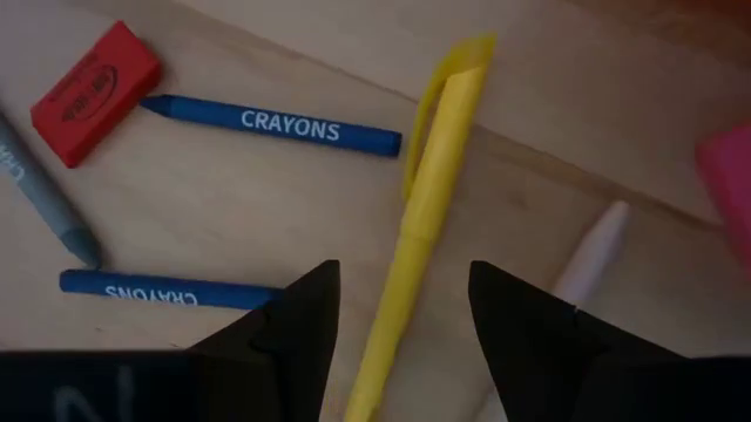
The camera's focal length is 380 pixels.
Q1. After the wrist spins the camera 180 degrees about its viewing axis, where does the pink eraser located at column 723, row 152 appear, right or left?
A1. left

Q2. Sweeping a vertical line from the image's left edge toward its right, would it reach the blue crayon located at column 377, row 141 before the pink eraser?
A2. yes

